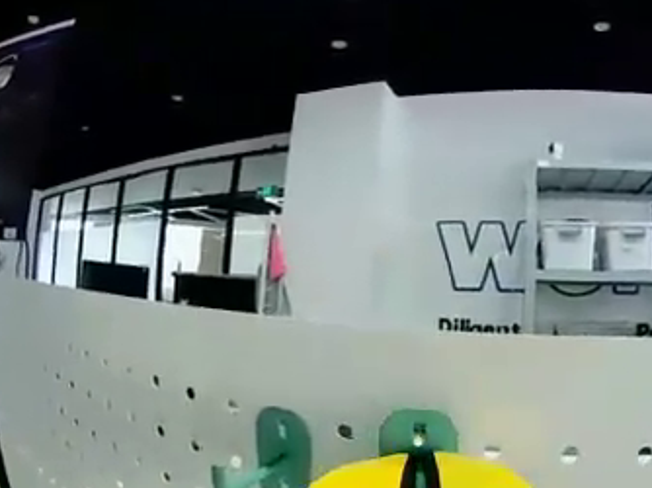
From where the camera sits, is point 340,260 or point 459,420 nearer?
point 459,420

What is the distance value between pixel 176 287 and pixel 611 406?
410.0 centimetres

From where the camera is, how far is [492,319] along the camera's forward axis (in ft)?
7.730

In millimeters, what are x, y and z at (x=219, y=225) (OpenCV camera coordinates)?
(-1122, -196, 4243)

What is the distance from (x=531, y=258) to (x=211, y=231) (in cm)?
330.7

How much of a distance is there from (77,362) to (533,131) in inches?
107.71

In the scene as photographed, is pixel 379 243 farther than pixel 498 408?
Yes

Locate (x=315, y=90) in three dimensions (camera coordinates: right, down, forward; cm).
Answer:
(-11.7, -118.4, 306.8)

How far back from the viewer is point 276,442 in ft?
0.487

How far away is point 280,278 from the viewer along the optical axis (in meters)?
2.874

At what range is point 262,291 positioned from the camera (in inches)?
110.72

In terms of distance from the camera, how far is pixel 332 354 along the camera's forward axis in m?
0.142

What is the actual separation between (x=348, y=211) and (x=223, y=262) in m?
1.913

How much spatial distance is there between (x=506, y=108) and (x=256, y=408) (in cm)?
280.3

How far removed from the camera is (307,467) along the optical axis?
141mm

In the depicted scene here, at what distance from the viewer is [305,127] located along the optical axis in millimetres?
2996

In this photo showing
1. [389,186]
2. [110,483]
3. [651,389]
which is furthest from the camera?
[389,186]

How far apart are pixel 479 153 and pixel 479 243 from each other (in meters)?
0.602

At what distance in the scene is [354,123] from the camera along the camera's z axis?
2.806 metres

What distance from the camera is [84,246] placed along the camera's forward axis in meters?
5.368

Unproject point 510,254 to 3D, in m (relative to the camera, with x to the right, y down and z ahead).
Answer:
(1.126, 0.062, 2.359)

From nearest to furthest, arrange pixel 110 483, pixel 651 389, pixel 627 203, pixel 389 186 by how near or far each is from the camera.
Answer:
pixel 651 389 → pixel 110 483 → pixel 627 203 → pixel 389 186

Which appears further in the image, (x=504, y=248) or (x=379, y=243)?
(x=379, y=243)
